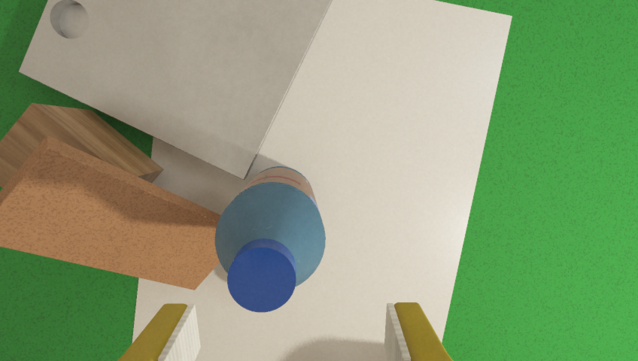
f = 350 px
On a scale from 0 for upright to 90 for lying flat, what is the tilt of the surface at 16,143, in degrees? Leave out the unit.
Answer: 90
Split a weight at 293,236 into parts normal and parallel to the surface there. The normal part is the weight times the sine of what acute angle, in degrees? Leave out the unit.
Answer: 28
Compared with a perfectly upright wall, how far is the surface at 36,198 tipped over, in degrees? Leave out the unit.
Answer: 49
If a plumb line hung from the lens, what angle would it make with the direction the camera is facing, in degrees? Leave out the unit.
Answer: 8
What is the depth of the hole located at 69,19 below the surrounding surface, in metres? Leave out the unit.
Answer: 0.012
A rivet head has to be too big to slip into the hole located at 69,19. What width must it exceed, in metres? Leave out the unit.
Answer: 0.031
